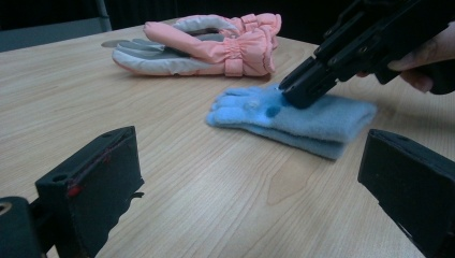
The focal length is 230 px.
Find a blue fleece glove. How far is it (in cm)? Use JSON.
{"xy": [318, 128], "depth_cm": 18.1}
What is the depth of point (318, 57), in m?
0.210
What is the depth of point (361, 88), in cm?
29.7
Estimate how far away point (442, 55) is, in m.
0.170
